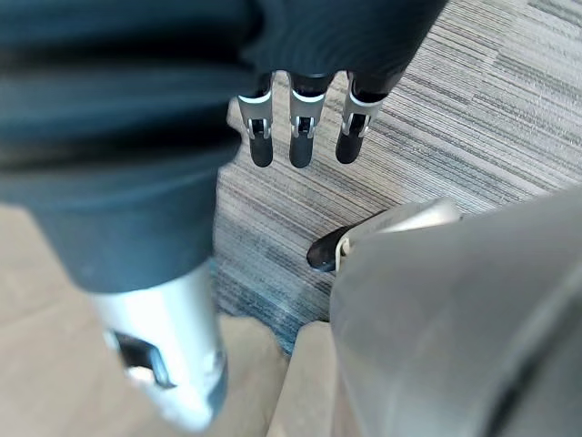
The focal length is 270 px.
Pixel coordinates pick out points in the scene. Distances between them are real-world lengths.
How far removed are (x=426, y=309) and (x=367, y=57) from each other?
0.347 ft

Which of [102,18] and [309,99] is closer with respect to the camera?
[102,18]

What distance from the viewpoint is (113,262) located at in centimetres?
6.2

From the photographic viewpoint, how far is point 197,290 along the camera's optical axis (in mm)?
77

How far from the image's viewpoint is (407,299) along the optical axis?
0.442 ft

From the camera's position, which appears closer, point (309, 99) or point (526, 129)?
point (309, 99)

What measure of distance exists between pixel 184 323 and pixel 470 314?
0.11 metres

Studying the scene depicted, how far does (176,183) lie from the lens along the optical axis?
2.23 inches

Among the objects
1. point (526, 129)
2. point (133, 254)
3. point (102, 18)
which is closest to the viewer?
point (102, 18)

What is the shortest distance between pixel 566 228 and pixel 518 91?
1.729ft

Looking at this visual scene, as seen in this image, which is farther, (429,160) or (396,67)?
(429,160)

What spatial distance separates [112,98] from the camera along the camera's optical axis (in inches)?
1.69

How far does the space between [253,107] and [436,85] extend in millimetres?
502

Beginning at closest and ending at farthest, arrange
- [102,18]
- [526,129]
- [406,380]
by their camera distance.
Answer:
[102,18] → [406,380] → [526,129]

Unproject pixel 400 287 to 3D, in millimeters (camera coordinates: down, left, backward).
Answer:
(30, -61, -144)

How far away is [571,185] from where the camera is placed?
17.99 inches

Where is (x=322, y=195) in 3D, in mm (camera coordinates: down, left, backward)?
(-66, -75, -530)

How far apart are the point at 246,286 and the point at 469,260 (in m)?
0.47

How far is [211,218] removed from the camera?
7.2cm

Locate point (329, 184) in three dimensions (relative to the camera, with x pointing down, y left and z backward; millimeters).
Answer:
(-86, -89, -528)

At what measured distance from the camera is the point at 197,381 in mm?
94

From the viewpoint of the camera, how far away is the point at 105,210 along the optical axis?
0.179 feet

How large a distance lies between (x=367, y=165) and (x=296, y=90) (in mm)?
411
